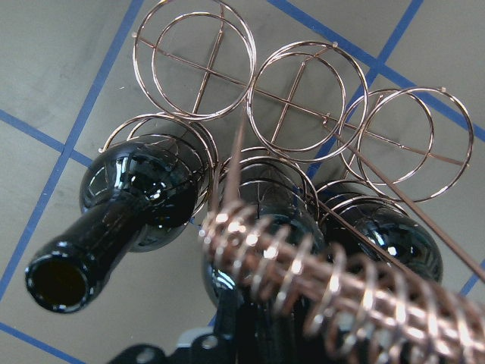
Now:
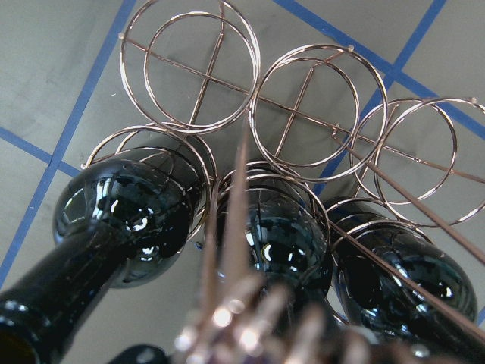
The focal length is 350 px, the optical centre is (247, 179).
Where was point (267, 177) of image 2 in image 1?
[262, 159]
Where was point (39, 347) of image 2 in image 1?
[88, 275]
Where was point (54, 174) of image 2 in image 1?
[66, 162]
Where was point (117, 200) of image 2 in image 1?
[134, 176]
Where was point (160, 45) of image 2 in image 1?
[165, 42]
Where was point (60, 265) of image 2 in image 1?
[96, 220]
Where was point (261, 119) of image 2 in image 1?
[258, 110]
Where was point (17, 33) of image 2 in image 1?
[33, 32]
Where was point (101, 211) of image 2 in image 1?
[122, 183]
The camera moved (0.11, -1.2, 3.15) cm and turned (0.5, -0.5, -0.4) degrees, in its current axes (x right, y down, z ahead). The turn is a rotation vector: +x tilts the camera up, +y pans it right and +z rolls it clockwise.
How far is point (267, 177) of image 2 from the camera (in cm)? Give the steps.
Match in image 1: (262, 159)
Lens distortion: small
Corrected for the turn = (262, 159) rotated by (-0.5, 0.5, 0.4) degrees = (265, 162)
Shift in y = 162 - 177 = -15 px
Pixels from centre = 162 - 179 = -17 px
Depth = (focal length · move down - pixels from centre · move ahead) / shift = (350 · (-1.2) - (-17) · 3.15) / (-15) = (-420 - (-53.55)) / (-15) = -366.45 / (-15) = 24.4 cm
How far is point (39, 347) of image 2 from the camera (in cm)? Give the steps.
Match in image 1: (88, 275)
Lens distortion: small
Corrected for the turn = (88, 275) rotated by (-0.5, 0.5, 0.4) degrees = (91, 277)
Shift in y = 277 - 347 = -70 px
Pixels from centre = 277 - 179 = 98 px
Depth = (focal length · move down - pixels from centre · move ahead) / shift = (350 · (-1.2) - 98 · 3.15) / (-70) = (-420 - 308.7) / (-70) = -728.7 / (-70) = 10.4 cm
